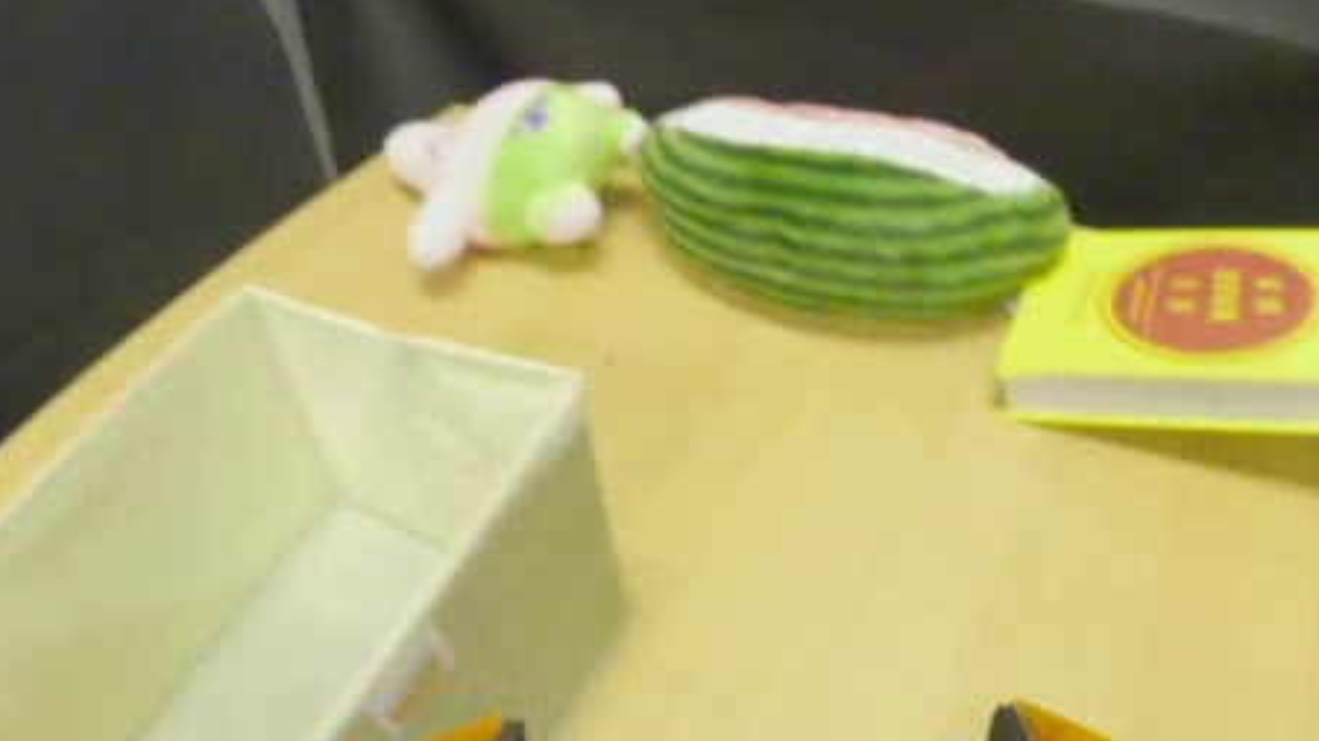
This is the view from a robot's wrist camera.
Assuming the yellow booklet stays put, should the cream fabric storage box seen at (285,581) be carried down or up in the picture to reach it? up
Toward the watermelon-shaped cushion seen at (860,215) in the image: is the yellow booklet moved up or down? up
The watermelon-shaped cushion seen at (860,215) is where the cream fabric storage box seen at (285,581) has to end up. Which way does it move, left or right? right
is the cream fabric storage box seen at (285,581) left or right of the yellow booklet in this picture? left
